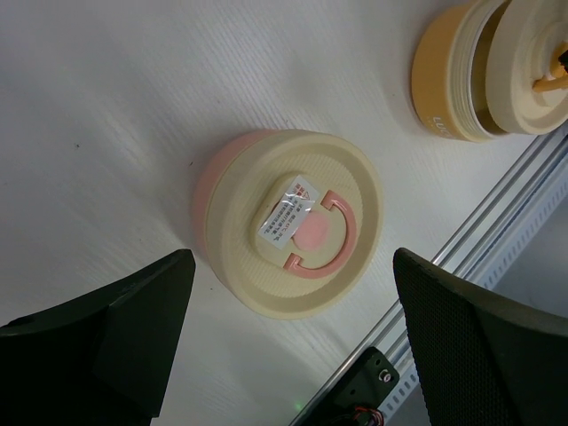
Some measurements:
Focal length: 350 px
How much more distant from the viewpoint is the surface at <293, 371> than the surface at <33, 211>?
(A) 20 inches
(B) 10 inches
(C) 5 inches
Answer: (C) 5 inches
How far from the camera would you say the surface at <39, 200> is?
(A) 7 inches
(B) 13 inches
(C) 4 inches
(D) 24 inches
Answer: (A) 7 inches
quick q: the surface at <440, 264> farther from cam than the surface at <105, 109>?
(A) Yes
(B) No
Answer: (A) Yes
How far away from the viewer does the surface at <401, 56> sit?
(A) 11 inches
(B) 25 inches
Answer: (A) 11 inches
How far is the surface at <401, 56> located from the surface at <105, 109>?
(A) 3 inches
(B) 5 inches
(C) 9 inches
Answer: (C) 9 inches
